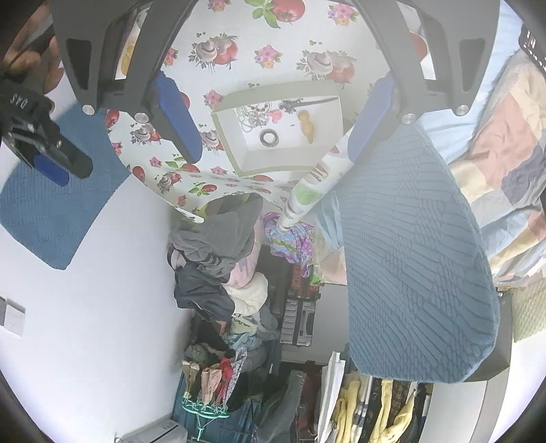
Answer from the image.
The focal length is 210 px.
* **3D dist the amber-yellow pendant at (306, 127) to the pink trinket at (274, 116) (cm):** 8.0
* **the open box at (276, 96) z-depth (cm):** 33.0
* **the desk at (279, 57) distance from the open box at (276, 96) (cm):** 10.9
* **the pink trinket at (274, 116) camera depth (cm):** 45.1
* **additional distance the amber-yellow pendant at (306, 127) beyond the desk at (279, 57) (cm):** 11.9
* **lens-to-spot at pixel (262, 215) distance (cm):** 150.8
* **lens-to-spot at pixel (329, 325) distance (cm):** 201.2
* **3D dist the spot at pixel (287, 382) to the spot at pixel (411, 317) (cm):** 136.2
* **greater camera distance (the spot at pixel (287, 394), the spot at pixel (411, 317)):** spot at pixel (287, 394)
